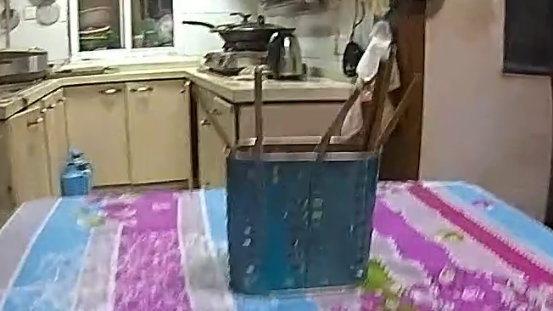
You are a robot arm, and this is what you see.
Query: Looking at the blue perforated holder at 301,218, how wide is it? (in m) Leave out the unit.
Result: 0.145
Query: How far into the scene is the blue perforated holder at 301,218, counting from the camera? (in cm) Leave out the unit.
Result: 50.5
